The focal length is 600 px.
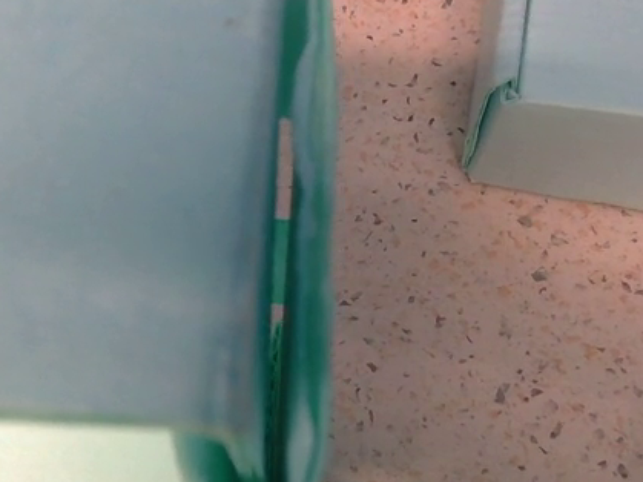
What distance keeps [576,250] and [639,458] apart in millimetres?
58

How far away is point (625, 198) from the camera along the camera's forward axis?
0.181 metres

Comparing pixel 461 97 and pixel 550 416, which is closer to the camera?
pixel 550 416

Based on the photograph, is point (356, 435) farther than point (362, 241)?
No

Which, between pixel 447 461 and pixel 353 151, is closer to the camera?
pixel 447 461

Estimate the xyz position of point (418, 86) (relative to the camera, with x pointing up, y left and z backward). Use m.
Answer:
(0.050, -0.031, -0.205)

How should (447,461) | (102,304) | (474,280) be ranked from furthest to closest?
1. (474,280)
2. (447,461)
3. (102,304)

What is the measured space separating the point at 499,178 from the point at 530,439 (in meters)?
0.075

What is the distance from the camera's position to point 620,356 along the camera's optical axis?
168 millimetres

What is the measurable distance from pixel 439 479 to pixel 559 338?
0.051m

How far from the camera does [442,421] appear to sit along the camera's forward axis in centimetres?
16.1

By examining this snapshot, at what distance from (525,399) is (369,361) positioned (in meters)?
0.042

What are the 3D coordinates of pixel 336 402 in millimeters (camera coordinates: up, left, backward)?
(-44, -4, -163)

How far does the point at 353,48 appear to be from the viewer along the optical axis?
21.2 cm

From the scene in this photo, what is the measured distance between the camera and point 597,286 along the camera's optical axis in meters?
0.177

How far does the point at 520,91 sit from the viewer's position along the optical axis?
0.505 ft

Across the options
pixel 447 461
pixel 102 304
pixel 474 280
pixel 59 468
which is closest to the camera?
pixel 102 304

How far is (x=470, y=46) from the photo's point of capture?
0.211 metres

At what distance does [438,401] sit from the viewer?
16.3cm

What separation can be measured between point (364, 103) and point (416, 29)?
34mm

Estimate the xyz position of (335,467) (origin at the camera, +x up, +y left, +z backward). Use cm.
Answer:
(-6.0, -0.4, -15.6)

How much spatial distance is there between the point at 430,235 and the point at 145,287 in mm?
141

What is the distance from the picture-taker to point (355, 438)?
159 millimetres
